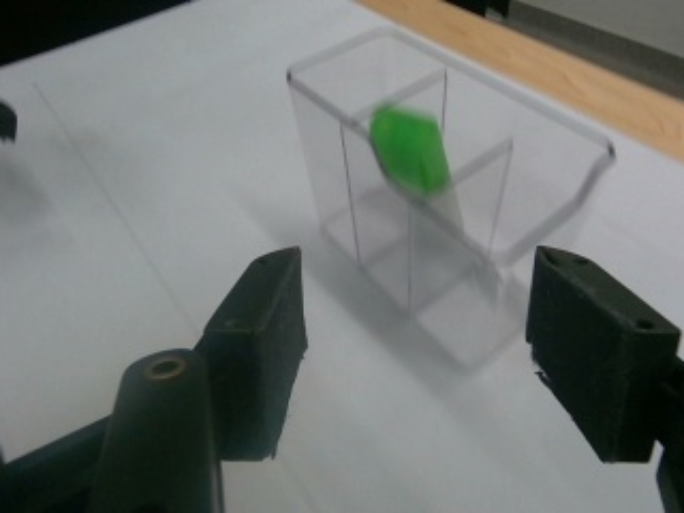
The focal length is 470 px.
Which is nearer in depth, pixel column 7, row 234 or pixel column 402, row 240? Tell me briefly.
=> Pixel column 402, row 240 is nearer.
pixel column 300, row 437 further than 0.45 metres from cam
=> no
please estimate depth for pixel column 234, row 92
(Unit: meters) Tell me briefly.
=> Roughly 0.389 metres.
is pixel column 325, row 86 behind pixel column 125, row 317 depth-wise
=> no
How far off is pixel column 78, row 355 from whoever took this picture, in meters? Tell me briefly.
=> Pixel column 78, row 355 sits about 0.247 metres away.
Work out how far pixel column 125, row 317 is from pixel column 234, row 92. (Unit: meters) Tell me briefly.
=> Estimated: 0.214 metres.
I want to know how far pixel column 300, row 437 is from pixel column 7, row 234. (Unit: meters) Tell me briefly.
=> 0.237 metres
